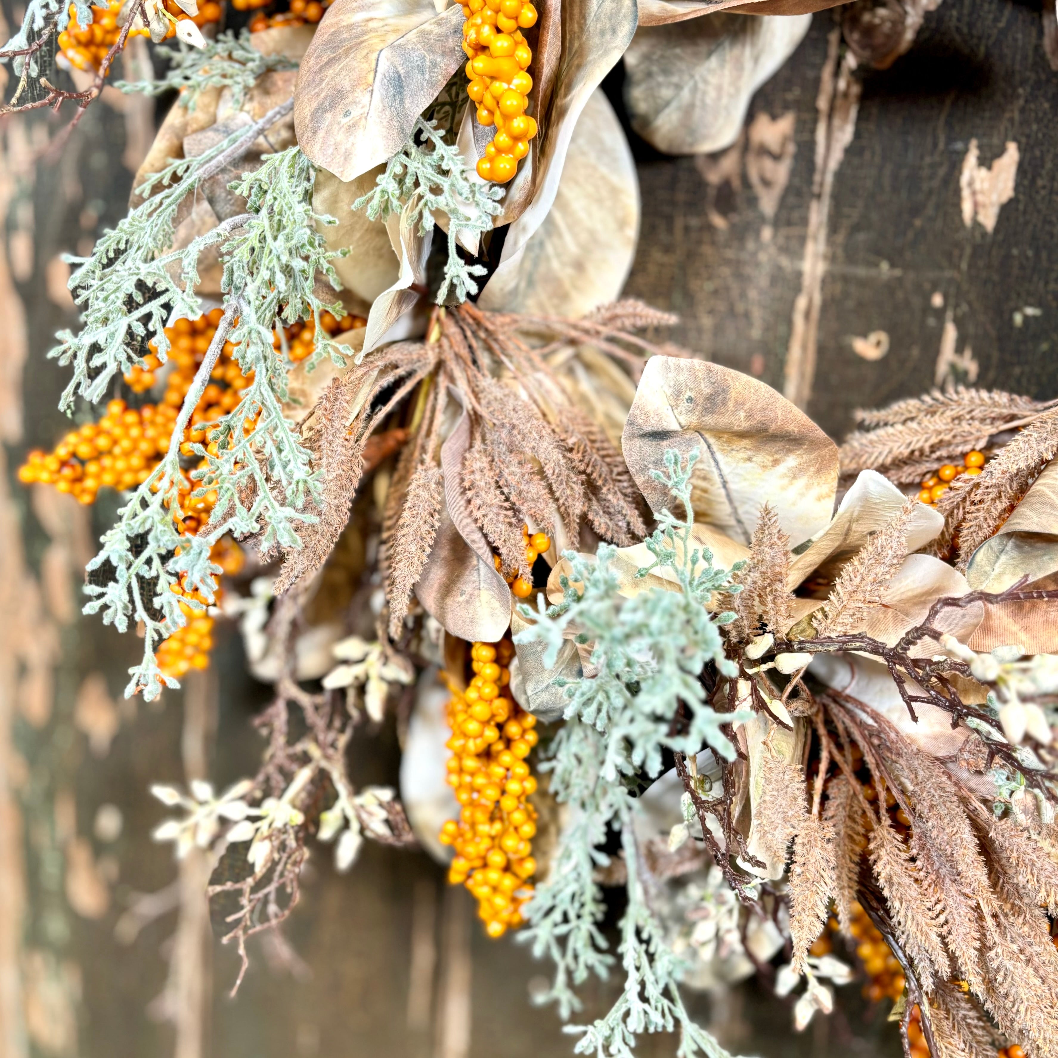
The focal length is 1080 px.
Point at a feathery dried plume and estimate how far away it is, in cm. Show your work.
Position in the image: (504, 443)
Endpoints: (281, 580), (653, 348)
Size in pixels = √((653 - 281)² + (580 - 348)²) = 438 px
Actual size ≈ 14.9 cm
Distance from the camera = focal length × actual size / size in pixels = 1080 × 14.9 / 438 = 36.7 cm
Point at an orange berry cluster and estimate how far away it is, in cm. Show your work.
Position in the image: (491, 791)
Endpoints: (487, 643), (497, 935)
Size in pixels = √((497 - 487)² + (935 - 643)²) = 292 px
Actual size ≈ 10.4 cm
Distance from the camera = focal length × actual size / size in pixels = 1080 × 10.4 / 292 = 38.5 cm
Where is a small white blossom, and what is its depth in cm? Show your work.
Position in the image: (200, 813)
Endpoints: (151, 835), (252, 788)
Size in pixels = √((252 - 151)² + (835 - 788)²) = 111 px
Actual size ≈ 4.5 cm
Distance from the camera = focal length × actual size / size in pixels = 1080 × 4.5 / 111 = 43.8 cm
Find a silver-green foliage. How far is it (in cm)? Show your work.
Position in the image: (242, 435)
Endpoints: (141, 689), (310, 164)
Size in pixels = √((310 - 141)² + (689 - 164)²) = 552 px
Actual size ≈ 17.2 cm
Distance from the camera = focal length × actual size / size in pixels = 1080 × 17.2 / 552 = 33.7 cm
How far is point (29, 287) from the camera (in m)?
0.477
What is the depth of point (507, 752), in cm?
38.0
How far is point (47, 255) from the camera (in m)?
0.472
